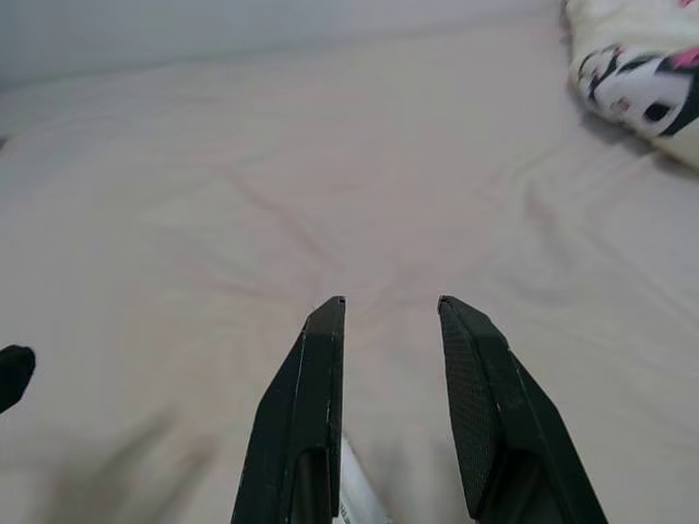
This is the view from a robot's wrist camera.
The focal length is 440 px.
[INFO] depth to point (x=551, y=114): 47 cm.
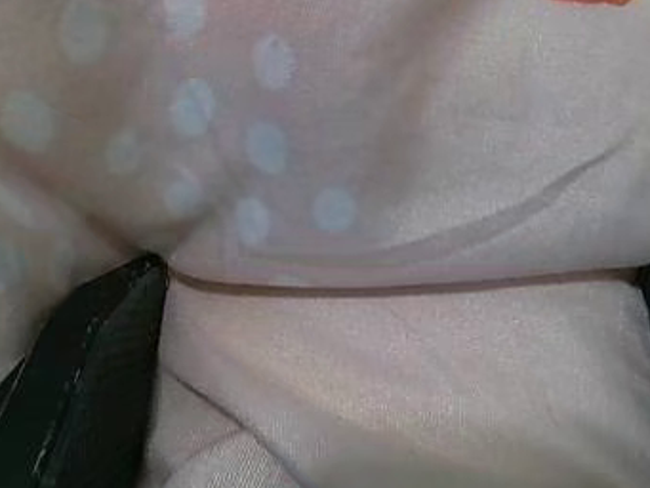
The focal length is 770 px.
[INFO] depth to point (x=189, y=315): 10 cm.
